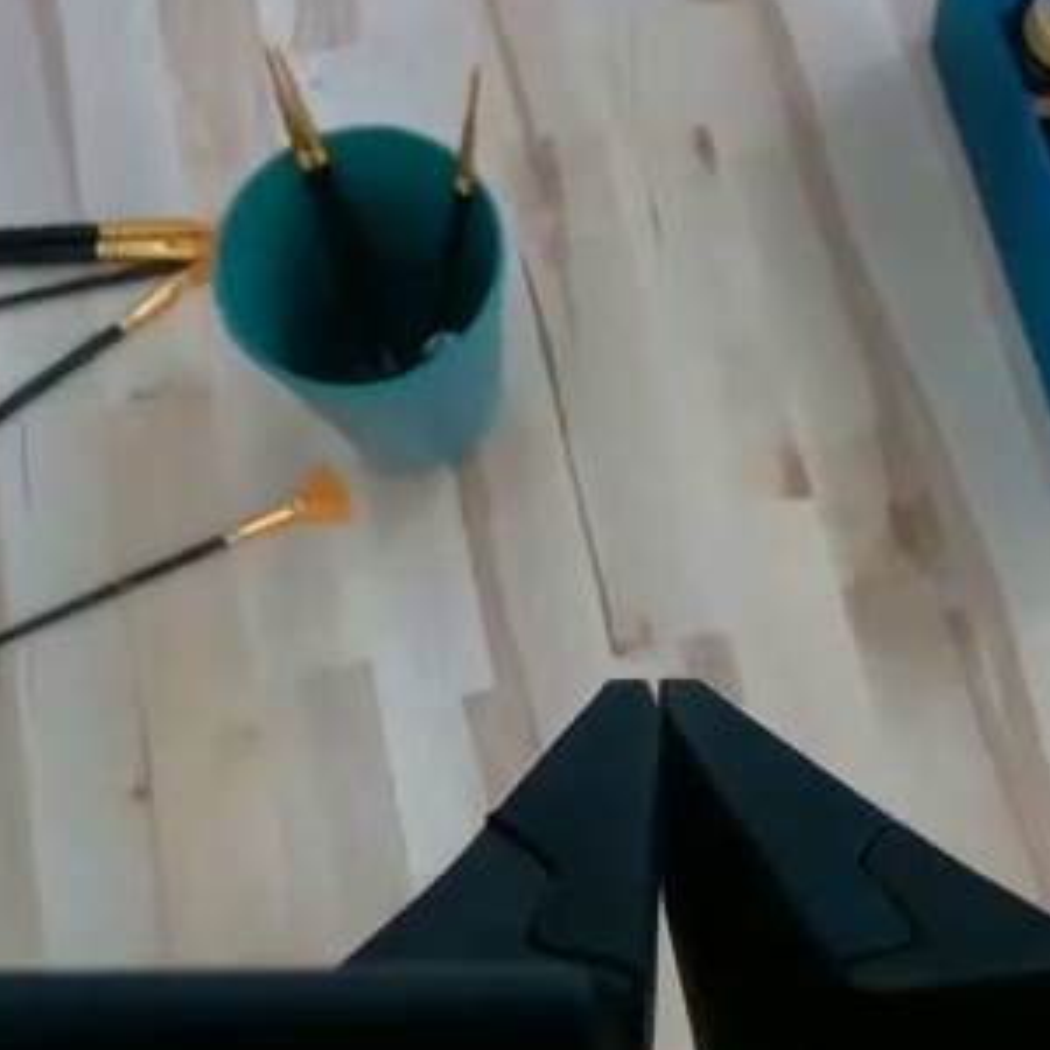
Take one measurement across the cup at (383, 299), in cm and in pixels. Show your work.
True span ≈ 8.4 cm
Edges: (215, 299), (498, 299)
Apparent span = 498 - 215 = 283 px
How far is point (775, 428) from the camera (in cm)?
44.1
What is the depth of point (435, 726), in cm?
41.9
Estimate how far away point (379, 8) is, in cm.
49.2
